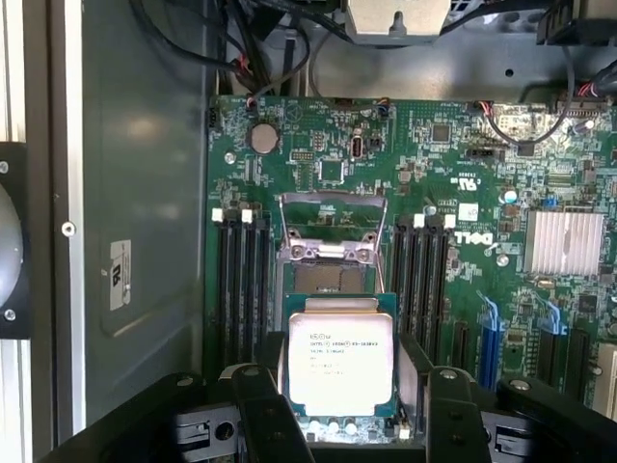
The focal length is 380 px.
How far back from the lens is the finned heatsink seen at (565, 240), in mm? No need to be exact. Just the number. -> 248
Which lies at a shorter distance from the camera: the surface at (312, 363) or the surface at (409, 303)? -> surface at (312, 363)
What distance separates the surface at (163, 233) from the camera, in mm? No need to be exact. Just the number. -> 212
Could you estimate how far the surface at (238, 285) is from the camera, in mm? No need to be exact. Just the number. -> 274
Estimate the distance from the camera to the surface at (267, 97). Use mm. No need to be exact. Just the number. -> 264
